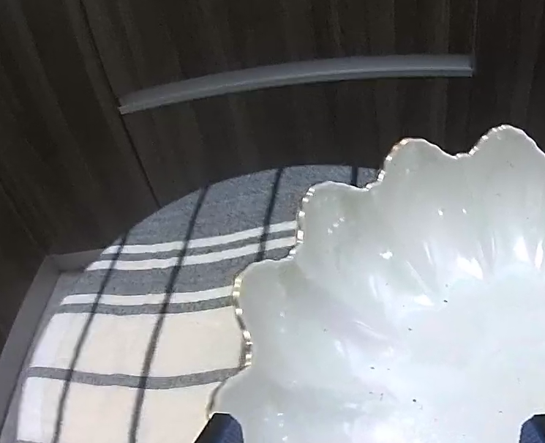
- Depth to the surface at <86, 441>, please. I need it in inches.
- roughly 9.1 in
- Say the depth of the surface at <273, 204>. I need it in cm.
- roughly 34.6 cm
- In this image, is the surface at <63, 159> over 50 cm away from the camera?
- yep
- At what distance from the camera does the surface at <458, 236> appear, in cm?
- roughly 24.5 cm
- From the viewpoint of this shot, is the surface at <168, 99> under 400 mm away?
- nope
